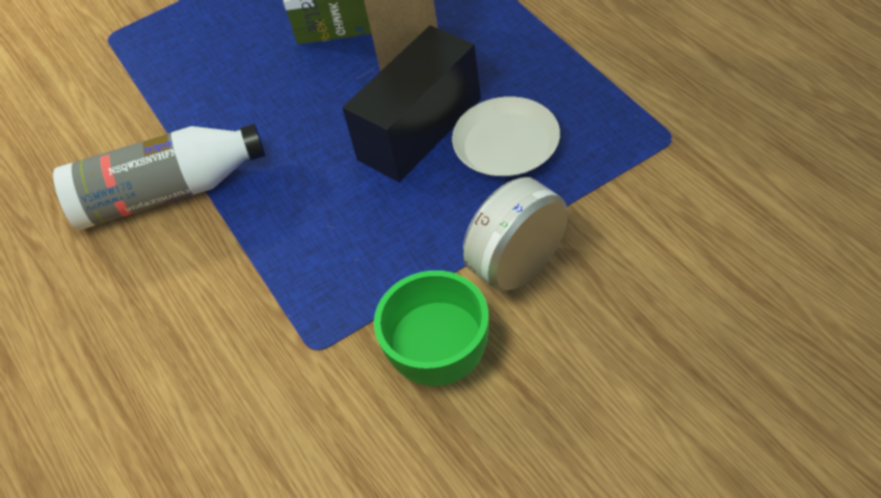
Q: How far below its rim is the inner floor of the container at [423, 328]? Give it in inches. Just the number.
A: 1.2
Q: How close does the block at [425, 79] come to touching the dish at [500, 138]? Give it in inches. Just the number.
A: 0.3
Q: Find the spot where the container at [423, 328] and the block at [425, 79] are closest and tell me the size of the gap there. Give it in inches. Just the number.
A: 4.9
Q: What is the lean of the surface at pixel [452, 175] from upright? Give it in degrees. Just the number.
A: 90
